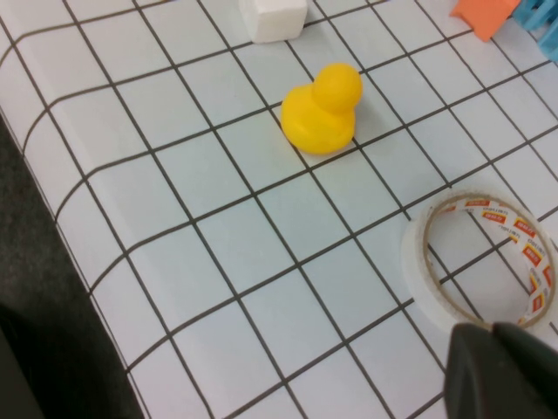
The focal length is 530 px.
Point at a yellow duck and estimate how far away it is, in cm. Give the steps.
Pixel: (323, 108)
Endpoints: (311, 154), (328, 65)
Apparent size = √((328 − 311)² + (154 − 65)²) = 91 px
Actual size ≈ 5.3 cm
Distance = focal length × actual size ÷ apparent size = 530 × 5.3 ÷ 91 = 30.9 cm
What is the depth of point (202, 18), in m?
0.35
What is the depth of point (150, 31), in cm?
33.6
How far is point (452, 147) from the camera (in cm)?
36.3
